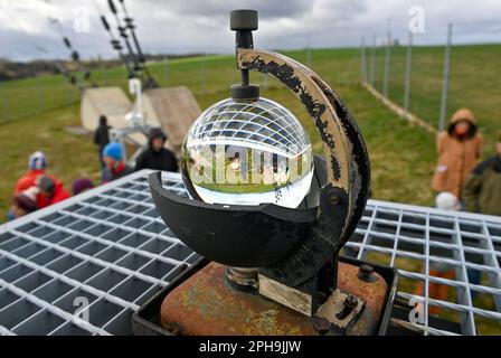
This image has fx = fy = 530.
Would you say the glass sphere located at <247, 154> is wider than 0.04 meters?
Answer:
yes
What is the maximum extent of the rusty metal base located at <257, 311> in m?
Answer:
0.174 meters
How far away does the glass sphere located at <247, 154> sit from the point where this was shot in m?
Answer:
0.399 meters
